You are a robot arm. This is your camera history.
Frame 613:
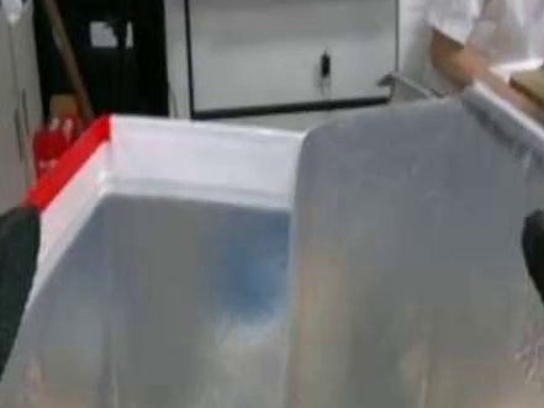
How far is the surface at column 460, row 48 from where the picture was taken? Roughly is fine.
Roughly 1.6 m.
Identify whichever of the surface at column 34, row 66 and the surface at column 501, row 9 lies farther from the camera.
It would be the surface at column 34, row 66.
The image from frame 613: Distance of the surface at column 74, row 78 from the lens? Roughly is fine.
2.5 m.
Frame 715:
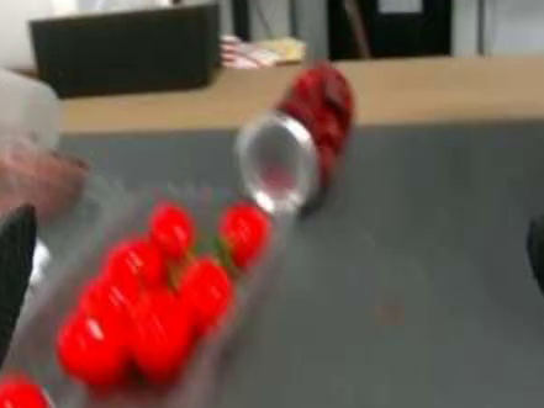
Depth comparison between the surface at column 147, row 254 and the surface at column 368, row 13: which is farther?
The surface at column 368, row 13 is further away.
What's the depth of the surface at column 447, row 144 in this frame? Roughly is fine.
The camera is 0.5 m from the surface at column 447, row 144.
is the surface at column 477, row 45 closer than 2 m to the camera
no
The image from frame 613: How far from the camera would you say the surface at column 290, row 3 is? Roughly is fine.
I'd say 2.6 m.
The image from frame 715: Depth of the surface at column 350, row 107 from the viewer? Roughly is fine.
Somewhere near 0.5 m.
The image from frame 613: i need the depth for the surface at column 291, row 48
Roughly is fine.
About 2.7 m.
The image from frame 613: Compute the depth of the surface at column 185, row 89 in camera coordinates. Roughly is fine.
It's about 2.6 m away.
